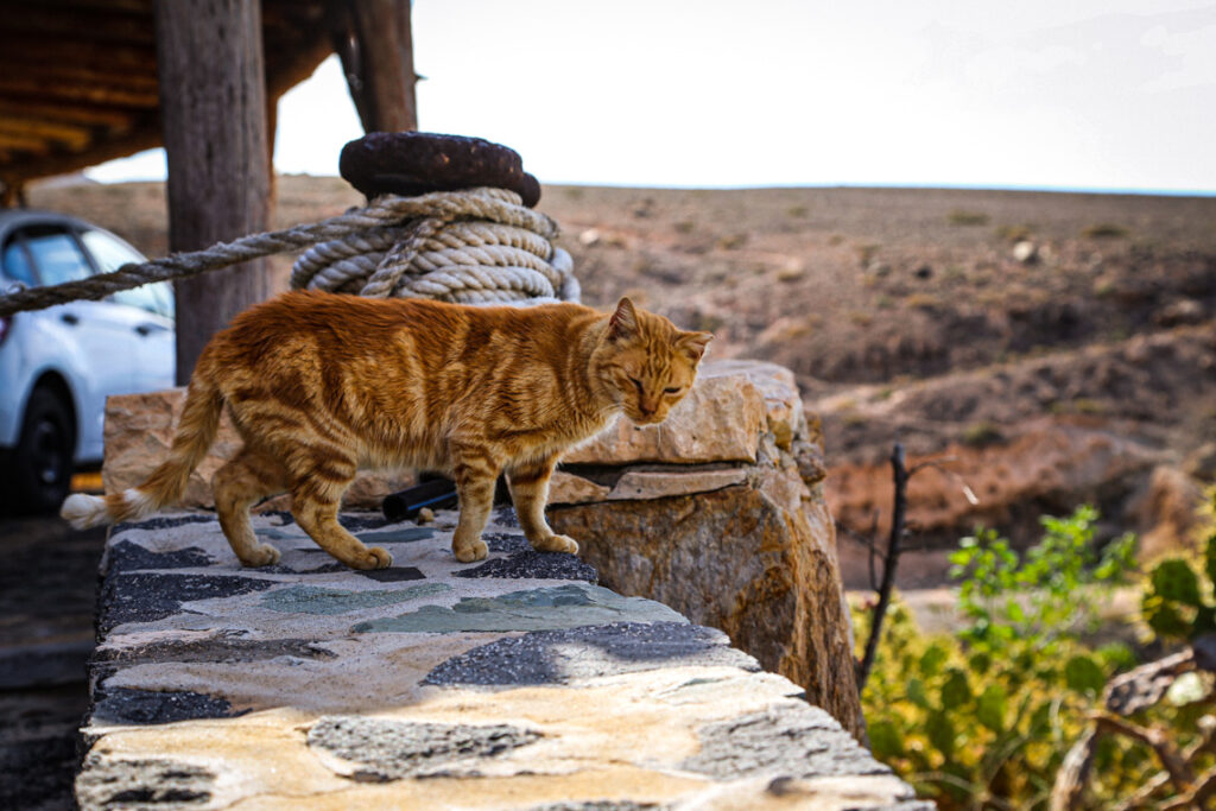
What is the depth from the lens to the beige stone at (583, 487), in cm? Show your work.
Edges: (549, 486), (607, 498)
Real size across the line of sight ≈ 18.4 cm
Apparent size = √((607 − 549)² + (498 − 486)²) = 59 px
Focal length ≈ 1000 px
Depth = focal length × real size / apparent size = 1000 × 18.4 / 59 = 311.9 cm
